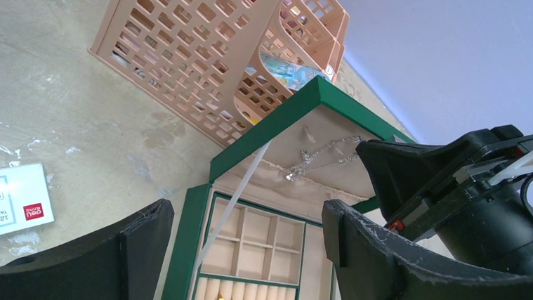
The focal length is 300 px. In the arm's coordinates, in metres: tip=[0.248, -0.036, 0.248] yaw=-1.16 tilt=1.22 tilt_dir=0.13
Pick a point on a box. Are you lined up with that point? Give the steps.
Box: at (263, 275)
Where the gripper would land, going straight down: (125, 228)
Error right in the picture: about 0.155 m
Error up in the picture: about -0.052 m
Picture right, in the arm's axes = (cos(yaw), sin(yaw)) = (cos(-1.16), sin(-1.16)) = (0.399, -0.917)
Picture up, in the arm's axes = (-sin(yaw), cos(yaw)) = (0.917, 0.399)
Move = error right * picture right + error up * picture up = 0.155 * (0.399, -0.917) + (-0.052) * (0.917, 0.399) = (0.014, -0.163) m
Goal = tip + move = (0.248, -0.036) + (0.014, -0.163) = (0.262, -0.199) m
Distance to move = sqrt(0.014^2 + (-0.163)^2) = 0.164 m
Lined up (within 0.02 m)? 0.164 >= 0.02, so no
